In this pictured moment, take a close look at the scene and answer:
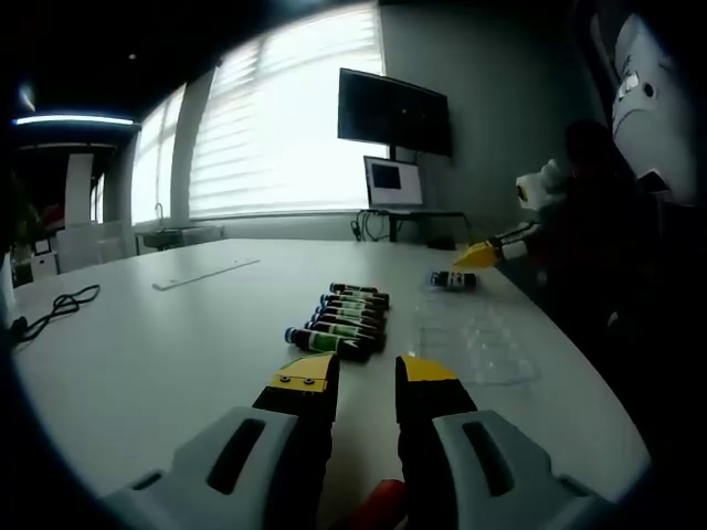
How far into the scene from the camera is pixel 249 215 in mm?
1581

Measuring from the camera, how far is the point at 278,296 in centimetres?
31.6

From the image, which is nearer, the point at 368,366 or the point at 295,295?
the point at 368,366

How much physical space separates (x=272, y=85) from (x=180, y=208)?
151.5 centimetres

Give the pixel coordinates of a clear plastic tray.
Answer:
(475,331)

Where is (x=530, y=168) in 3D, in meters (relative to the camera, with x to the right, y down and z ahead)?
(0.997, -0.527, 1.026)

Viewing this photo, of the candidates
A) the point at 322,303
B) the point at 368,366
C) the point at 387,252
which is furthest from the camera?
the point at 387,252

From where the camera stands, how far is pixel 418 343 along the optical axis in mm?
196

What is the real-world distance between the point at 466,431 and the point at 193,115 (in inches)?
117.87

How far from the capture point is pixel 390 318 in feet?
0.83

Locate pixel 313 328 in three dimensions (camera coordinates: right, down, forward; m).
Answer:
(-0.042, 0.062, 0.198)

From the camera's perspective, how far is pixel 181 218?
1.86 meters

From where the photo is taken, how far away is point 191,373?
12.9 cm

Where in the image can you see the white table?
(166, 353)

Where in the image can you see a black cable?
(55, 309)

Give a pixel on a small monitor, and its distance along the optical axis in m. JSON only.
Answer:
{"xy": [392, 182], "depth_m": 1.059}

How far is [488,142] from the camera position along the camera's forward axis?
1.08 metres

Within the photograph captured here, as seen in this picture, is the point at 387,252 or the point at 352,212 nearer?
the point at 387,252

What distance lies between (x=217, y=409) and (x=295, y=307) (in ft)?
0.59

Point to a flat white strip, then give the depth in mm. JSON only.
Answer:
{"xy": [204, 273], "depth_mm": 425}

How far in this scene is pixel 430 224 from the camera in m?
1.23

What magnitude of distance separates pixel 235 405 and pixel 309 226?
1.41 meters

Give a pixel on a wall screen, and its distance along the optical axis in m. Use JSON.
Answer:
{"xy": [394, 110], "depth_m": 0.969}
